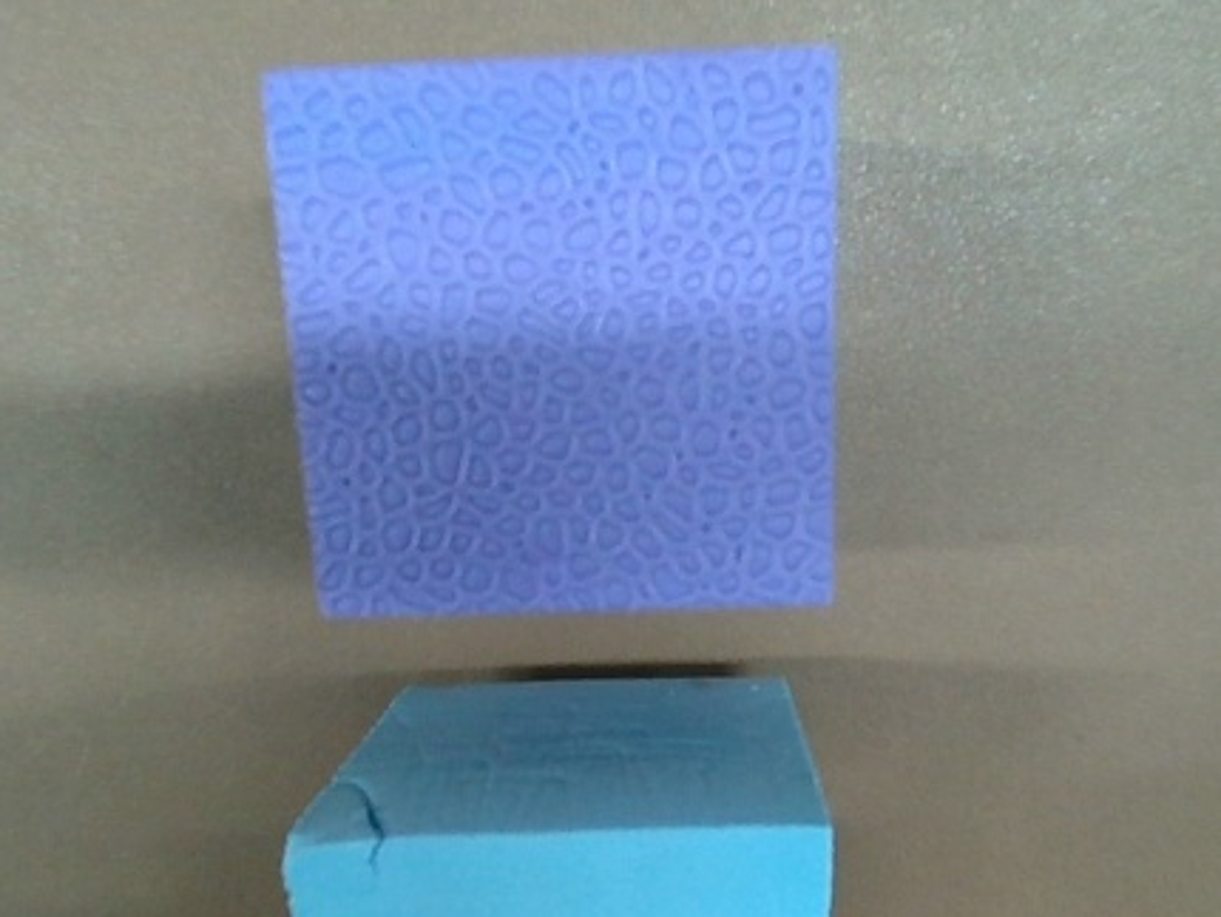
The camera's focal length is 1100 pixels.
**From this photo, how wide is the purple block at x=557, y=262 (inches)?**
That'd be about 2.3 inches.

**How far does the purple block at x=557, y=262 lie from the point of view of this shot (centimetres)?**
The depth is 11.5 centimetres.

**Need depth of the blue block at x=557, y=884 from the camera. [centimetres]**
The camera is 12.5 centimetres from the blue block at x=557, y=884.

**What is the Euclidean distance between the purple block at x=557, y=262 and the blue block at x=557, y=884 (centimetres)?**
Estimated: 6.9 centimetres.

